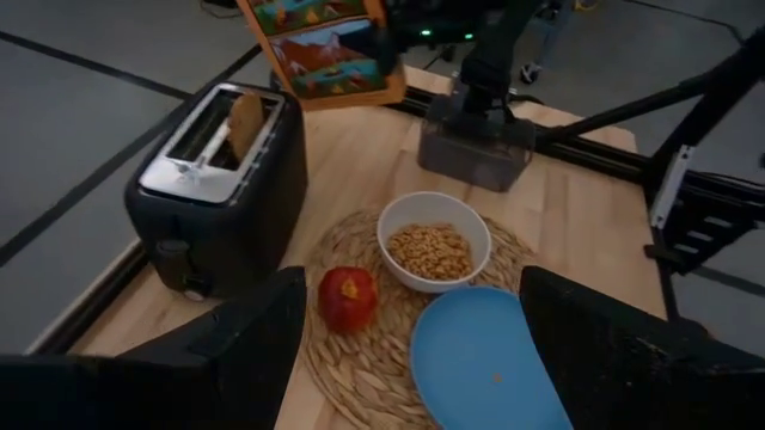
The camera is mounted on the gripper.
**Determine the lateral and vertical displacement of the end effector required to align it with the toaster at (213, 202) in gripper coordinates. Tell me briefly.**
Shift 17.9 cm to the left and 5.9 cm down.

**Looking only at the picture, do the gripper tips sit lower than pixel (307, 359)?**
No.

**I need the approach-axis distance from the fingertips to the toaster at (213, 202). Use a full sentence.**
Moving straight along its axis, the tool tip reaches the level of the toaster at (213, 202) after 26.4 cm.

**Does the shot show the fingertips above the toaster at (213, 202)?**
No.

